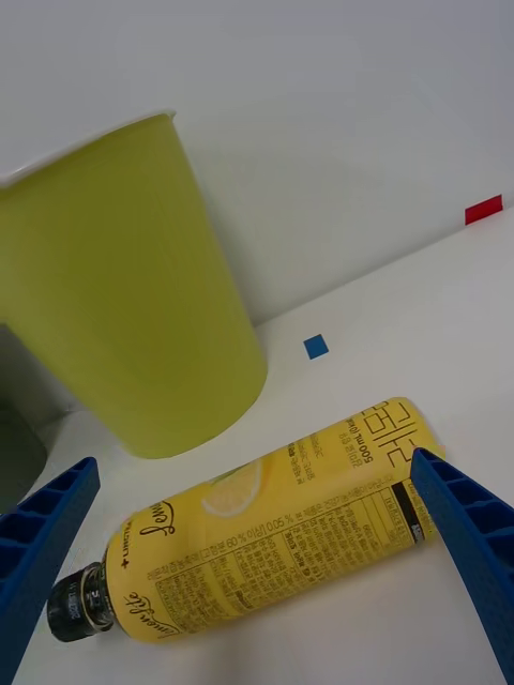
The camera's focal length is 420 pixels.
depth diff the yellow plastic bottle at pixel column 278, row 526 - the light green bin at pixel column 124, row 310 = -11 cm
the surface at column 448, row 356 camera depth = 31 cm
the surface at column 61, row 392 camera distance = 50 cm
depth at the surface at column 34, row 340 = 30 cm
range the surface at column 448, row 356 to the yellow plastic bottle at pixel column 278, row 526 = 20 cm
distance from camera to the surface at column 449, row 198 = 47 cm
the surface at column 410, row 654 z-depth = 17 cm
